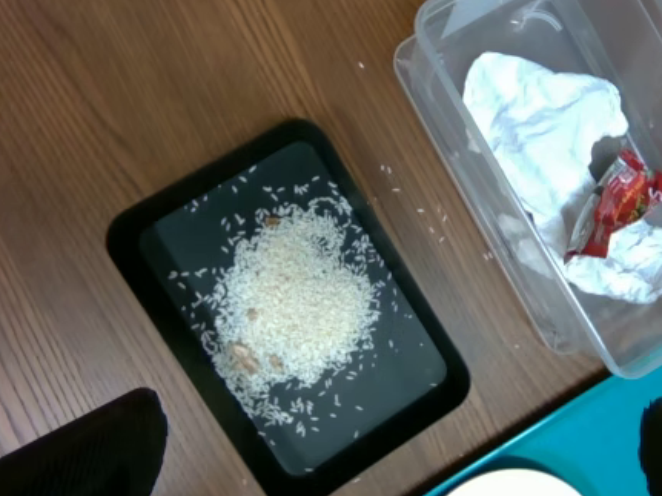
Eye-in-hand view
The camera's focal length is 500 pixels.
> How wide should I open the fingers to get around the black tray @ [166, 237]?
20 centimeters
